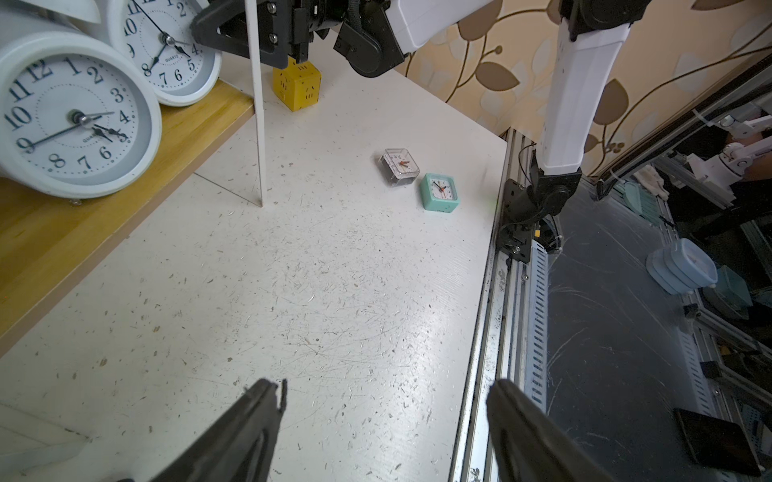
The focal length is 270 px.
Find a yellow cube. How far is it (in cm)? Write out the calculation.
Position in the image: (298, 85)
Edges: (277, 96), (319, 70)
Span in the image = √((319 - 277)² + (96 - 70)²) = 49 px
True span ≈ 8.7 cm
Depth = focal length × true span / span in the image = 270 × 8.7 / 49 = 47.9 cm
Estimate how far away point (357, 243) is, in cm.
40.8
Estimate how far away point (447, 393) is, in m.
0.351
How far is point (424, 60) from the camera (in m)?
0.709
